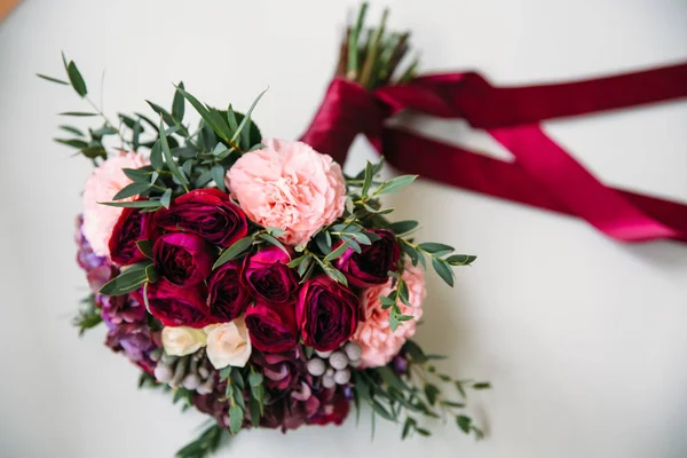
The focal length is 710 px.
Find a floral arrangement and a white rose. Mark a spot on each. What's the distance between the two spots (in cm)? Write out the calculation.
Floral arrangement: pixel (255, 273), depth ≈ 41.5 cm
White rose: pixel (228, 344), depth ≈ 44.2 cm
Offset across the image ≈ 5.0 cm
Depth offset = 44.2 - 41.5 = 2.7 cm
Distance = √(offset across the image² + depth offset²) = √(5.0² + 2.7²) = 5.7 cm
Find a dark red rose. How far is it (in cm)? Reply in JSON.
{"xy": [206, 216], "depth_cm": 41.3}
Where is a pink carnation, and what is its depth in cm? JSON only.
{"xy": [289, 188], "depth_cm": 41.7}
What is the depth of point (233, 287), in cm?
42.4
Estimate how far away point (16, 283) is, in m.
0.593
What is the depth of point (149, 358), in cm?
47.7
